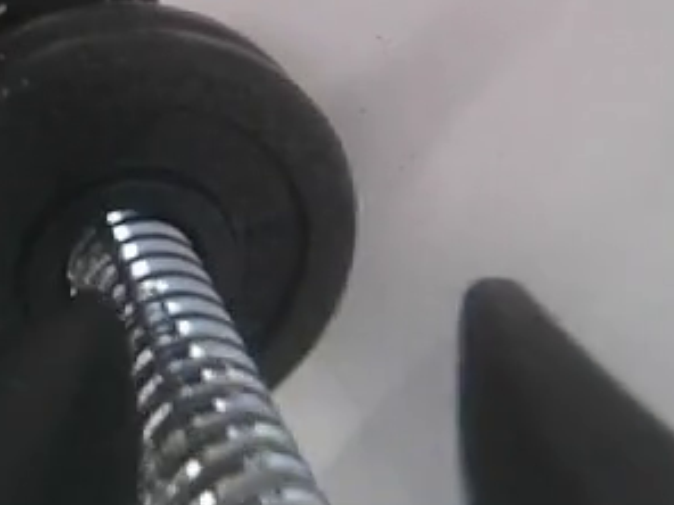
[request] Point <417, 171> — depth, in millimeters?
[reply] about 307 millimeters
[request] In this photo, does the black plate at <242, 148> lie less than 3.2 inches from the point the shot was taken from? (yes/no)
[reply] no
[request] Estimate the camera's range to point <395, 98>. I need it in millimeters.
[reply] about 320 millimeters
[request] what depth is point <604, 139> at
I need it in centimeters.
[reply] about 28.8 centimeters
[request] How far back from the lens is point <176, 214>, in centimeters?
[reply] about 19.5 centimeters
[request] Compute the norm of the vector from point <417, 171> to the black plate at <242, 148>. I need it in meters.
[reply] about 0.119 meters
